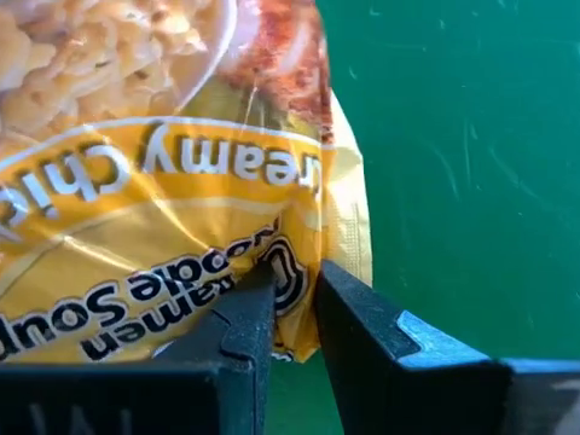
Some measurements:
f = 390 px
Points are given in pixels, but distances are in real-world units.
Question: The spot at x=297, y=245 to the spot at x=365, y=251, how far? Tell me briefly.
Answer: About 2.1 centimeters, straight-line.

Question: If I'm looking through this camera, how far away is the spot at x=297, y=245? Tell me briefly.
Answer: Depth: 8.8 centimeters.

Question: When you look at this photo, can you tell me which of the two, the spot at x=423, y=290 or the spot at x=156, y=326, is positioned farther away from the camera that took it? Tell me briefly.
Answer: That's the spot at x=423, y=290.

